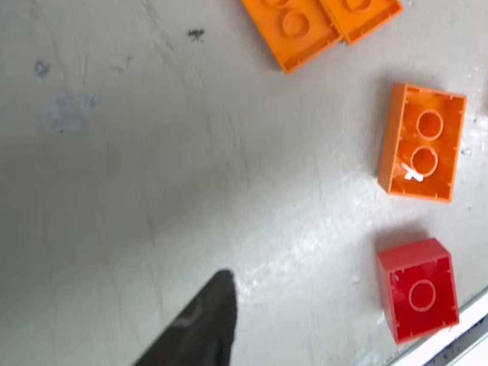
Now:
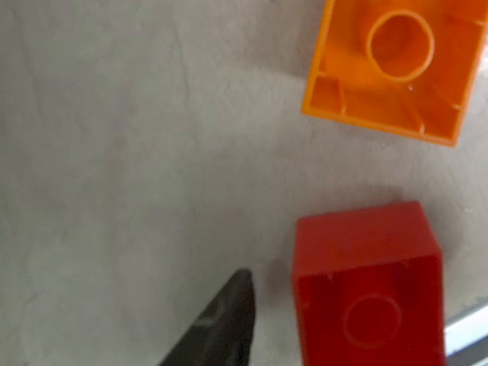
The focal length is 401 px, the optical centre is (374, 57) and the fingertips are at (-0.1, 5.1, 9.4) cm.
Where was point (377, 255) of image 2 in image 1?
[423, 257]
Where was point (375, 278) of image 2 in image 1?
[422, 271]
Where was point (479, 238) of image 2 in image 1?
[468, 257]
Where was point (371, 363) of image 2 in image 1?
[423, 318]
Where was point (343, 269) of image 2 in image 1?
[408, 267]
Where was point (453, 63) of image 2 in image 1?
[446, 166]
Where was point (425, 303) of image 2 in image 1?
[446, 283]
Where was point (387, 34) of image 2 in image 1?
[418, 156]
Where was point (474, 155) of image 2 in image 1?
[459, 210]
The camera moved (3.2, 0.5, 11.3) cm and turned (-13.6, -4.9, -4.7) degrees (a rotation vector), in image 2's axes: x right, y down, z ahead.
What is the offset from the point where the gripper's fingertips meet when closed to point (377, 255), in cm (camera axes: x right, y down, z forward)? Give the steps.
In image 1: (423, 257)
Lens distortion: small
With the camera's turn undone = (423, 257) rotated by (13.6, 4.9, 4.7) degrees = (441, 155)
Parallax in y = 155 - 255 = -100 px
Pixels from centre = 155 - 57 = 98 px
Depth = (focal length * move down - pixels from centre * move ahead) / parallax = (401 * 0.5 - 98 * 11.3) / (-100) = (200.5 - 1107.4) / (-100) = -906.9 / (-100) = 9.1 cm
Right of the camera ~ 0.1 cm
Down from the camera ~ 4.2 cm
Offset = (right, down, depth) - fingertips = (0.1, 4.2, 9.1) - (-0.1, 5.1, 9.4) = (0.2, -0.9, -0.3) cm
Between the fingers? yes
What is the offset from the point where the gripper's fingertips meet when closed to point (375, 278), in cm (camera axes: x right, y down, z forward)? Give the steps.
In image 1: (422, 271)
Lens distortion: small
With the camera's turn undone = (422, 271) rotated by (13.6, 4.9, 4.7) degrees = (439, 167)
Parallax in y = 167 - 278 = -111 px
Pixels from centre = 167 - 57 = 110 px
Depth = (focal length * move down - pixels from centre * move ahead) / parallax = (401 * 0.5 - 110 * 11.3) / (-111) = (200.5 - 1243) / (-111) = -1042.5 / (-111) = 9.4 cm
Right of the camera ~ 0.0 cm
Down from the camera ~ 4.9 cm
Offset = (right, down, depth) - fingertips = (0.0, 4.9, 9.4) - (-0.1, 5.1, 9.4) = (0.1, -0.2, 0.0) cm
Between the fingers? yes
